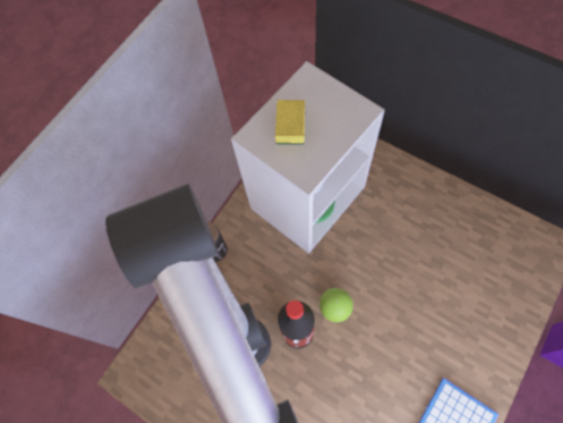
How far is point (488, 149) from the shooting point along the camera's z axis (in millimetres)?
1271

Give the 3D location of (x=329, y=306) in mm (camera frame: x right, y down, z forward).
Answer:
(109, 218, 1104)

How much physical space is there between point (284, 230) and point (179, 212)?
0.695 metres

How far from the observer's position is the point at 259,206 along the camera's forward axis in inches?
47.22

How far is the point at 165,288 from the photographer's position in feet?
1.805

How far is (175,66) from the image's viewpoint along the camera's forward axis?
1351mm

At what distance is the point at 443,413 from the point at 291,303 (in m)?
0.466

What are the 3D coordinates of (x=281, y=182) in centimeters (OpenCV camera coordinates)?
(0.0, -5.8, 93.6)

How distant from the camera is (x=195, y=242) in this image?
53.4cm

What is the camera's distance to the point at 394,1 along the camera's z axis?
103.5cm

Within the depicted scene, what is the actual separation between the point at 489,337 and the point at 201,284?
2.749ft

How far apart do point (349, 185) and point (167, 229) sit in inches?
32.15

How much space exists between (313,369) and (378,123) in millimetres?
577

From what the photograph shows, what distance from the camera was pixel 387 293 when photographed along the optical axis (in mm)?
1177

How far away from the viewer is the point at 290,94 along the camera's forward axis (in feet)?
3.197

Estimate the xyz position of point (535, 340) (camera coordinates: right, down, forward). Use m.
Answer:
(0.584, 0.297, 1.120)

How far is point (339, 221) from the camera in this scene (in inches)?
49.32
